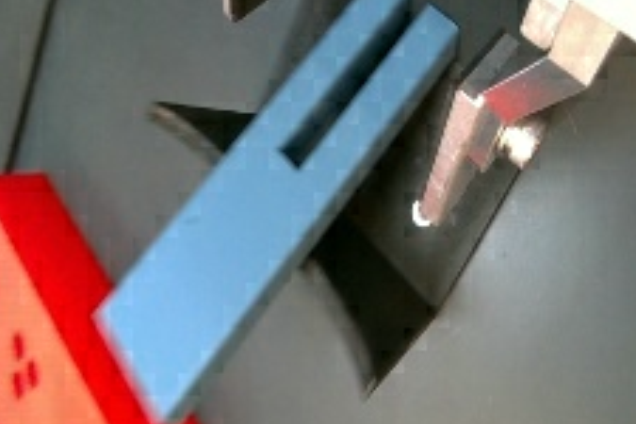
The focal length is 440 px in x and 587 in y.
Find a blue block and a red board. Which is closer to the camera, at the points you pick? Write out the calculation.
Blue block: at (176, 318), depth ≈ 14.8 cm
Red board: at (32, 368), depth ≈ 29.1 cm
Depths: 14.8 < 29.1
Closer to the camera: blue block
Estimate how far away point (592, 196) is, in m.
0.167
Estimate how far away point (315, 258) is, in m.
0.167
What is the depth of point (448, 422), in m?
0.197
